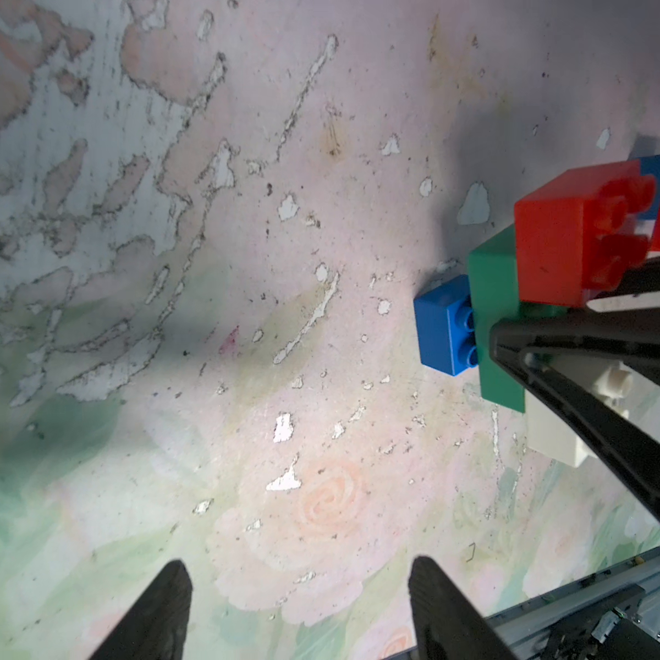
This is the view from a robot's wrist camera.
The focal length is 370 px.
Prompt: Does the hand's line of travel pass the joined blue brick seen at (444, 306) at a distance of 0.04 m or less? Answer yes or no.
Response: No.

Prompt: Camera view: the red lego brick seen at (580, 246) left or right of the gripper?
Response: Right.

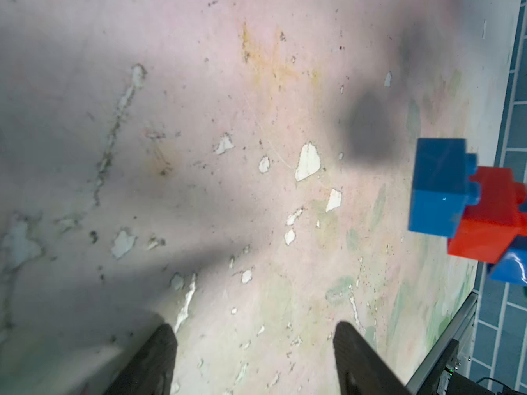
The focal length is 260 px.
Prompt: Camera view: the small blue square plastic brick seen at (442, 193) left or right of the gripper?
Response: Right.

